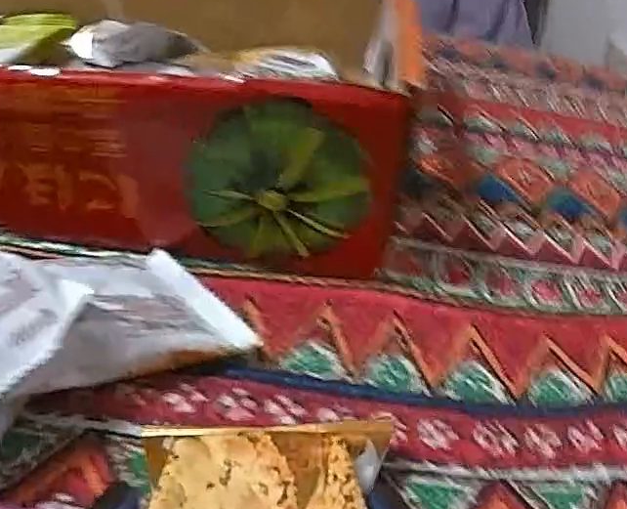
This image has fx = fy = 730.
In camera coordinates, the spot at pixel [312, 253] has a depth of 0.24m.
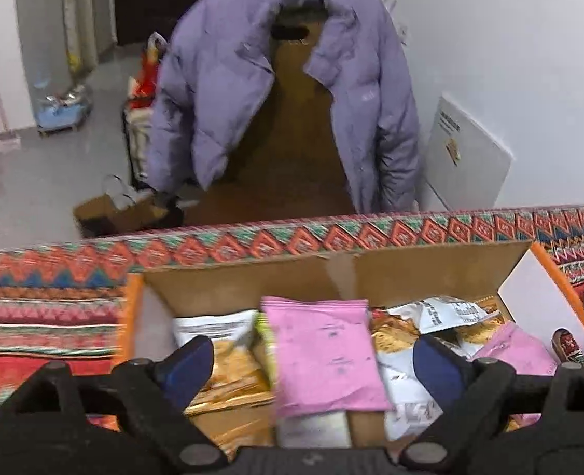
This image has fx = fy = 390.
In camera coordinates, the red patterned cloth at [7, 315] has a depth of 0.28m.
